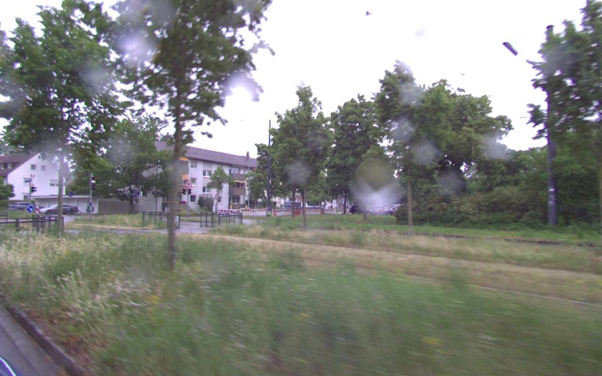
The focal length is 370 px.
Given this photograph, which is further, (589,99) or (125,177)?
(125,177)

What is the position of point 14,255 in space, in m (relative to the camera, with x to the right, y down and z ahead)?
(-5.96, 1.37, 7.93)

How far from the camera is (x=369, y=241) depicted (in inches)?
534

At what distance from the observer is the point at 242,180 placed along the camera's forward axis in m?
70.2

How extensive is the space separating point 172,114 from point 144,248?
2763 millimetres

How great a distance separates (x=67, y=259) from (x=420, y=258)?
28.1 feet

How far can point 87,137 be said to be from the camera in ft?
37.8

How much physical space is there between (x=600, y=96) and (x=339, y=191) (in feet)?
166

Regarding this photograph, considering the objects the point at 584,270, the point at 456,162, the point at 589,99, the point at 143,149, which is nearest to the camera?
the point at 584,270

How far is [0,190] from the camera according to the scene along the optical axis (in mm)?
59740

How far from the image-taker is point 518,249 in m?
10.6

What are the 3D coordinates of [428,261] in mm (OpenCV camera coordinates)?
(3465, 1929, 9968)

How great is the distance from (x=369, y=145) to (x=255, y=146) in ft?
54.9

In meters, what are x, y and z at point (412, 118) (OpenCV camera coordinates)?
(4.21, -2.54, 13.96)

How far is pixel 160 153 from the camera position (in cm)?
4924

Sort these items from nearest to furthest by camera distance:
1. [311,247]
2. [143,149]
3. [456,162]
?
[311,247] → [456,162] → [143,149]

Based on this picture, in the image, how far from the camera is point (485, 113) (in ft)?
91.4

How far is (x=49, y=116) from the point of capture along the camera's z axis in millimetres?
9890

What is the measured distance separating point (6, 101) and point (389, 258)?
37.1 ft

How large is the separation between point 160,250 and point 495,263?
8.41 metres

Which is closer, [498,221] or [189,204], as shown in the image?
[498,221]

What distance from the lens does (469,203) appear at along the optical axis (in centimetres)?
2403

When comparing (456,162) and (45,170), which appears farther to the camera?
(45,170)
